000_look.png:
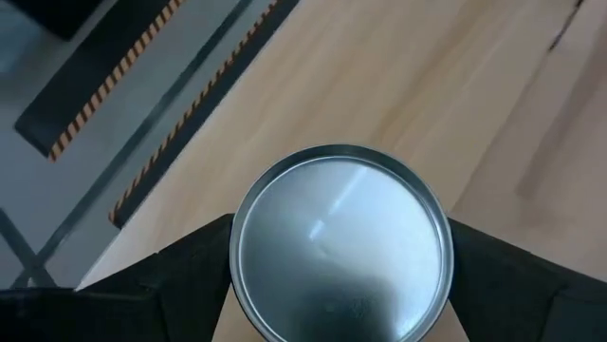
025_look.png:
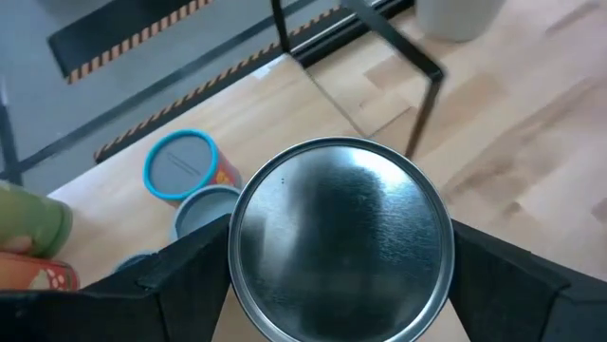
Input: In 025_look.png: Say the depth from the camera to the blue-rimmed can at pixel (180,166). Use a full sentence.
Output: The range from the camera to the blue-rimmed can at pixel (180,166) is 247mm.
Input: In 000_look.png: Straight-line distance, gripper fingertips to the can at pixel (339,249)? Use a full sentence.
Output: The can at pixel (339,249) sits 15mm from the gripper's fingertips.
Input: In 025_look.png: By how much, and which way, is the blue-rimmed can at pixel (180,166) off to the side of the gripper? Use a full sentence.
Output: The left/right gap between the gripper fingers and the blue-rimmed can at pixel (180,166) measures 112mm to the left.
